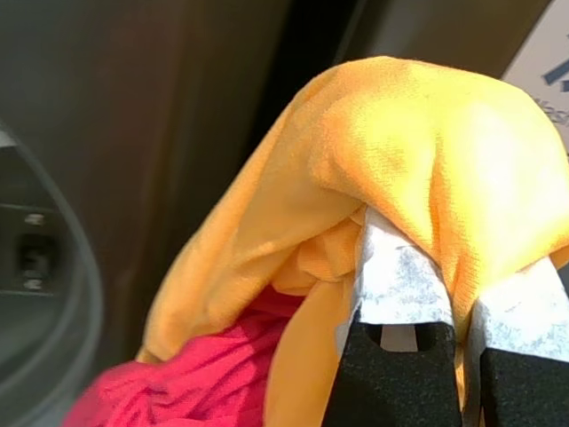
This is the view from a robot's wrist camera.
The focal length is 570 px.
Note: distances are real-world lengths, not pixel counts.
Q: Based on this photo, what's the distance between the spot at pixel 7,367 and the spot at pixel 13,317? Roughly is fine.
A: Around 49 millimeters.
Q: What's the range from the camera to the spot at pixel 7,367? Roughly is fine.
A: Around 414 millimeters.
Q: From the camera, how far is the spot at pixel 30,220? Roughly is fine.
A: Around 345 millimeters.
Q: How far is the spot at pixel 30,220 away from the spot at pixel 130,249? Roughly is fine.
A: Around 71 millimeters.
